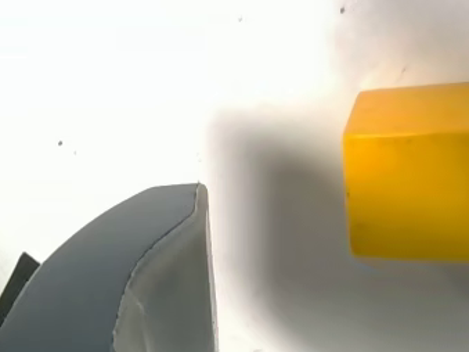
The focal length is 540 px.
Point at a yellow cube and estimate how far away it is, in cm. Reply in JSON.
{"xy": [424, 168], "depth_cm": 14.3}
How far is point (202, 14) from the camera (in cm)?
18.3
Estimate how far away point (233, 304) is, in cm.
24.5
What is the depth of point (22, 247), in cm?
27.5
